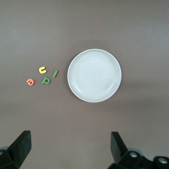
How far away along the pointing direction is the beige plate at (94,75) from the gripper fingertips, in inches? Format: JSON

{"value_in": 14.4}

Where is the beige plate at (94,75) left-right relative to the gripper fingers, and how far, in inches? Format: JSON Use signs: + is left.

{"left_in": -2.6}

